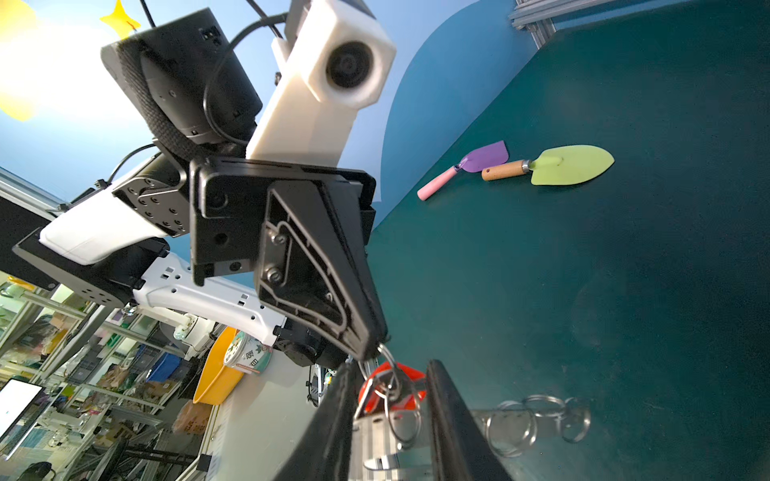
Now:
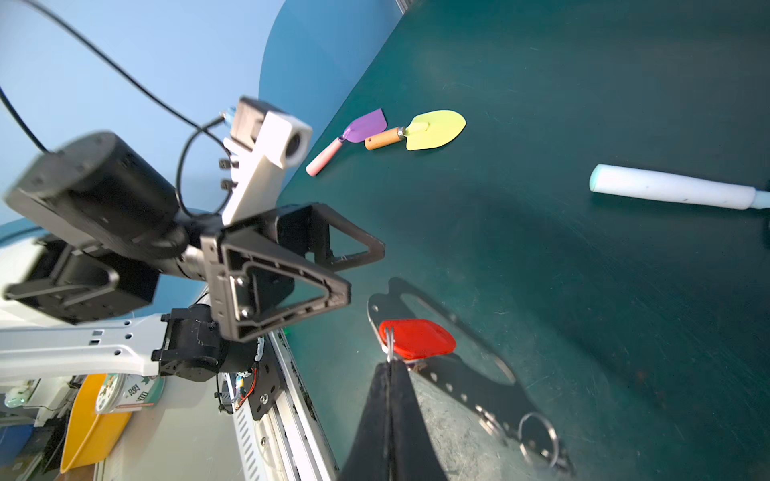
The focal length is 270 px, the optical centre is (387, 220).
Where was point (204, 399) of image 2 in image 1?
[297, 383]
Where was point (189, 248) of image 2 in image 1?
hidden
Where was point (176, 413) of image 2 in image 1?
[274, 387]
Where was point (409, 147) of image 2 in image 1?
[535, 181]
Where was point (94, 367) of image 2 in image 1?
[235, 322]
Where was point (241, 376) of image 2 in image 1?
[330, 374]
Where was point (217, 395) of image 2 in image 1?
[307, 383]
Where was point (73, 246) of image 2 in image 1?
moved
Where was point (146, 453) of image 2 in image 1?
[247, 413]
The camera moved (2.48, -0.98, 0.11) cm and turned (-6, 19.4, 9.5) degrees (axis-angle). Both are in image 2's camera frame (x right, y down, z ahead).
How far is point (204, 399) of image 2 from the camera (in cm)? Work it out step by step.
Same point in image 1: (297, 383)
Lens distortion: small, but non-square pixels can throw off triangulation
Estimated depth: about 51.1 cm
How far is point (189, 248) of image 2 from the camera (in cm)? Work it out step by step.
Same point in image 1: hidden, so can't triangulate
Estimated depth: about 21.1 cm
